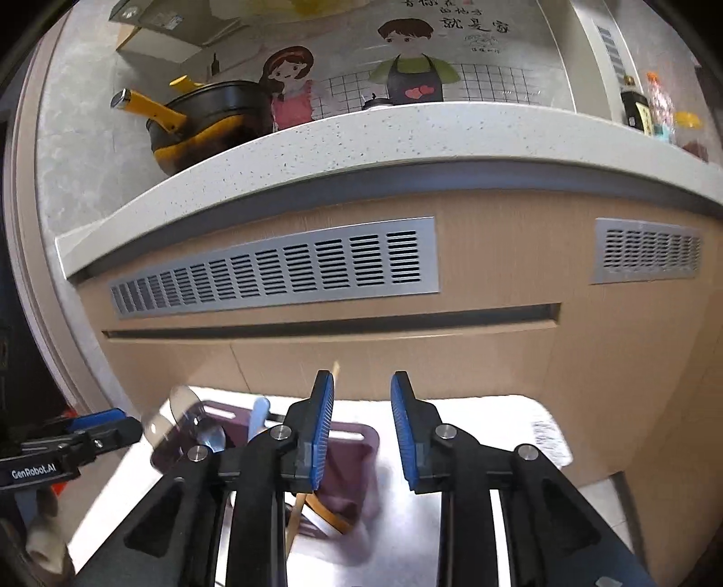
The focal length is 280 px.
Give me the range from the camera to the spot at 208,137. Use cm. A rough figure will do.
41 cm.

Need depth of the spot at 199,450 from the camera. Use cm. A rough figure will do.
That's 7 cm.

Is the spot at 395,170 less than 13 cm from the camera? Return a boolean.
False

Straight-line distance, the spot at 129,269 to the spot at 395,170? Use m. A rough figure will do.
Approximately 0.44 m.

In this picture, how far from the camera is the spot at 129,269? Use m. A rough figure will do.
The camera is 0.34 m from the spot at 129,269.

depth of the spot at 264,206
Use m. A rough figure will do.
It's roughly 0.27 m from the lens.

